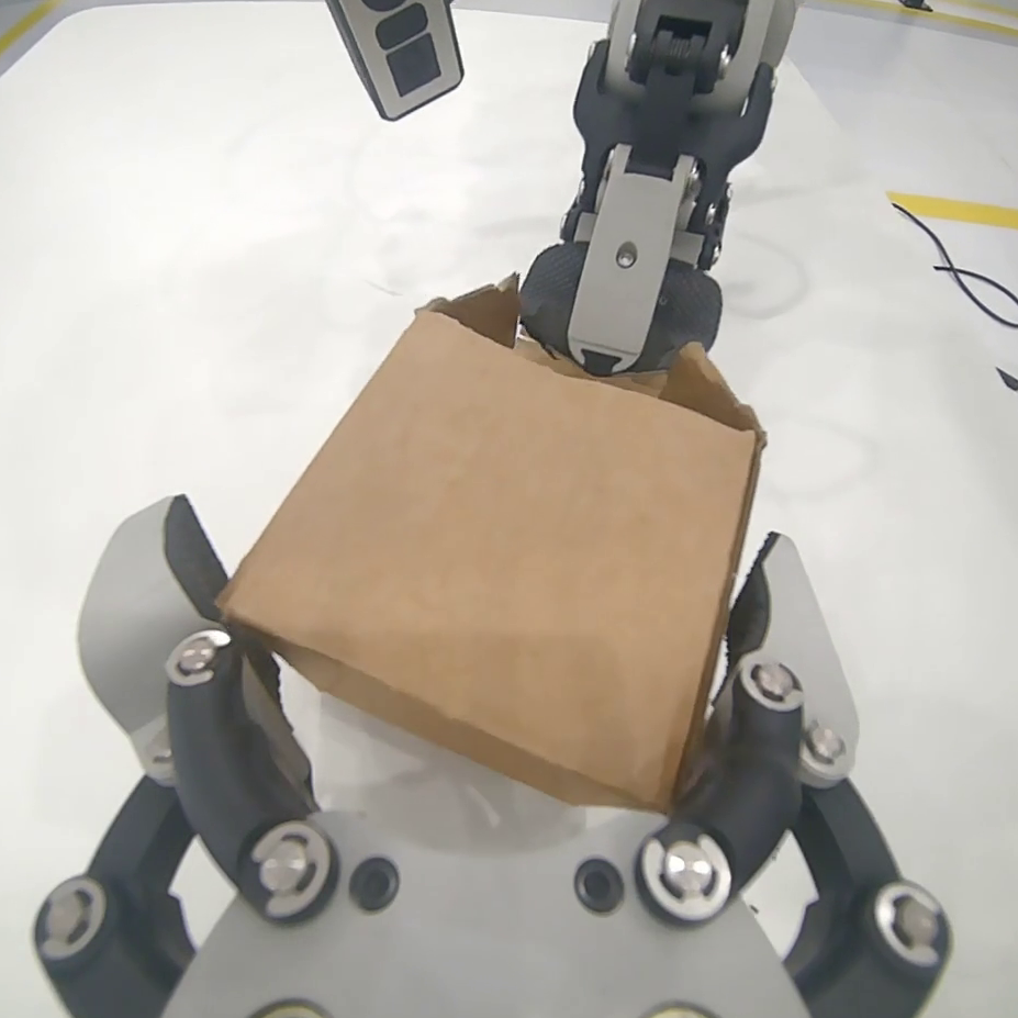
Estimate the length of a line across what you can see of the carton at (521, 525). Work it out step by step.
Actual span ≈ 8.5 cm
Edges: (326, 440), (726, 616)
Span in pixels = √((726 - 326)² + (616 - 440)²) = 437 px
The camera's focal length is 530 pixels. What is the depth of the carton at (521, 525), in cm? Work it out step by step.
Depth = focal length · actual span / span in pixels = 530 · 8.5 / 437 = 10.3 cm
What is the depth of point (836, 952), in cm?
6.1
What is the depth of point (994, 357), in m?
1.071
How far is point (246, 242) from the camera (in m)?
0.252
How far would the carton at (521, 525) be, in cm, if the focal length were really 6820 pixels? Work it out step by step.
Depth = focal length · actual span / span in pixels = 6820 · 8.5 / 437 = 132.7 cm
